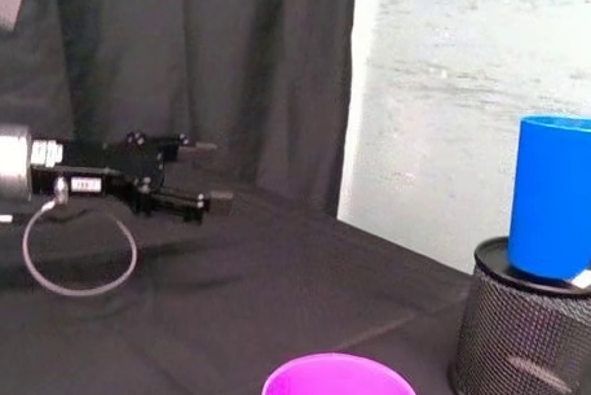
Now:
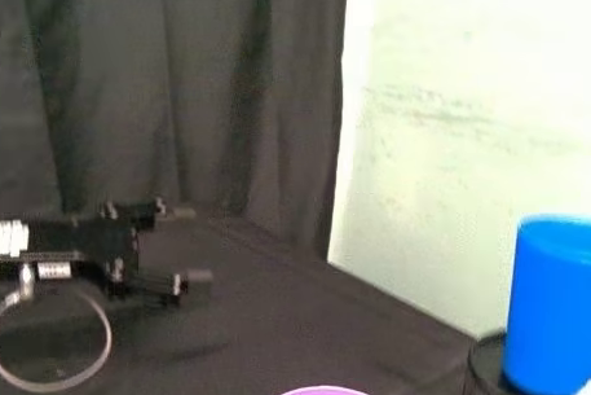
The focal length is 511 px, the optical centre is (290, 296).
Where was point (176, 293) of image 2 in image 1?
[199, 206]
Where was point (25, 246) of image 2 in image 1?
[59, 159]
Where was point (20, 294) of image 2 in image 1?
[54, 201]
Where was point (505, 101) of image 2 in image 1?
[509, 70]
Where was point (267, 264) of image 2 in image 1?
[278, 219]
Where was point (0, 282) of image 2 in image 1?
[36, 195]
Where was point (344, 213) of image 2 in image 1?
[351, 188]
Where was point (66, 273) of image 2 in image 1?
[97, 188]
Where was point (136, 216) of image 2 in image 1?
[161, 145]
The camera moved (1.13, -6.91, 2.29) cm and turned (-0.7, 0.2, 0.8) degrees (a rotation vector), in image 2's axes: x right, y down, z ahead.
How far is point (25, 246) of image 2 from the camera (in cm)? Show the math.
In image 1: (59, 159)
Lens distortion: small
Without the rotation = (59, 159) rotated by (0.7, -0.2, -0.8) degrees = (54, 155)
Parallax in y = 155 − 246 = -91 px
Pixels from centre = 155 − 296 = -141 px
Depth = (focal length × move down − pixels from centre × move ahead) ÷ parallax = (511 × (-6.91) − (-141) × 2.29) ÷ (-91) = (-3531.01 − (-322.89)) ÷ (-91) = -3208.12 ÷ (-91) = 35.3 cm
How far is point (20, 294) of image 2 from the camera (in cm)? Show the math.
In image 1: (54, 201)
Lens distortion: small
Without the rotation = (54, 201) rotated by (0.7, -0.2, -0.8) degrees = (50, 198)
Parallax in y = 198 − 294 = -96 px
Pixels from centre = 198 − 296 = -98 px
Depth = (focal length × move down − pixels from centre × move ahead) ÷ parallax = (511 × (-6.91) − (-98) × 2.29) ÷ (-96) = (-3531.01 − (-224.42)) ÷ (-96) = -3306.59 ÷ (-96) = 34.4 cm
